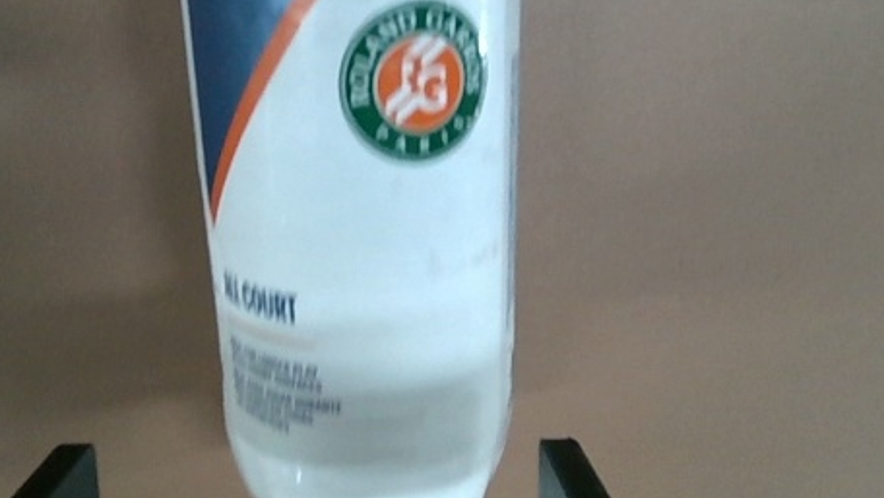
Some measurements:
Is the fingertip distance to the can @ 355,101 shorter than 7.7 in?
Yep.
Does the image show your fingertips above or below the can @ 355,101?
Below.
